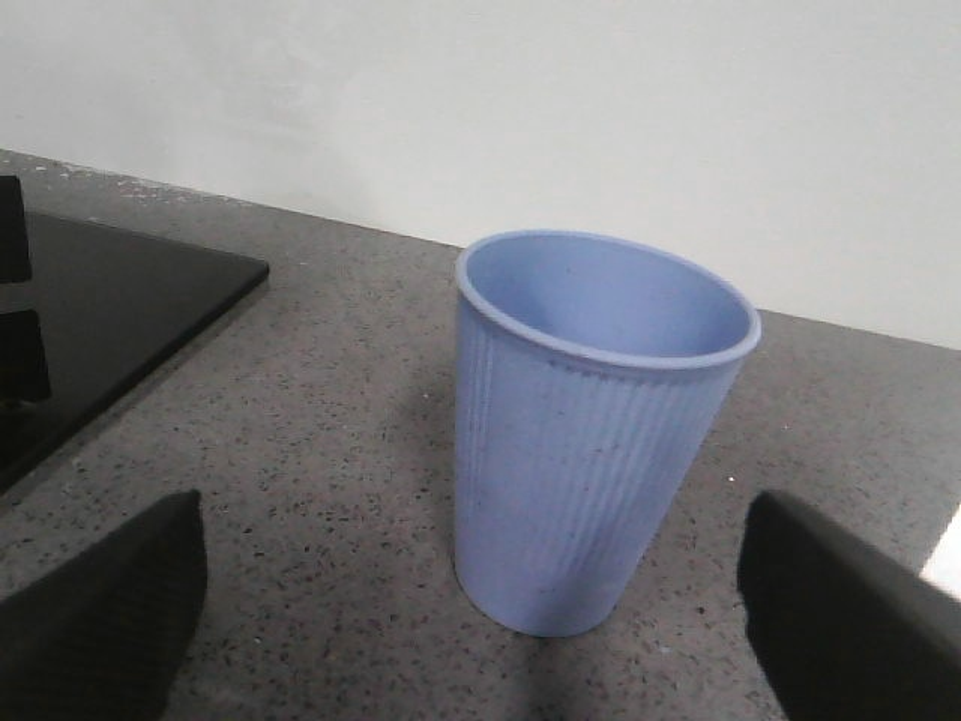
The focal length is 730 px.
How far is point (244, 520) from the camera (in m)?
0.25
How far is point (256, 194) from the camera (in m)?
0.50
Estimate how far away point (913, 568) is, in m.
0.28
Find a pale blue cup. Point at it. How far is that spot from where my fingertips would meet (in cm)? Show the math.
Where the fingertips would meet: pixel (490, 544), depth ≈ 11.7 cm
Pale blue cup: pixel (592, 437), depth ≈ 16.7 cm
Ahead = object depth − fingertip depth = 16.7 − 11.7 = 5.0 cm
Right of the fingertips ≈ 2.3 cm
Down from the fingertips ≈ -1.1 cm
Total distance = √(ahead² + right² + down²) = √(5.0² + 2.3² + (-1.1)²) = 5.6 cm
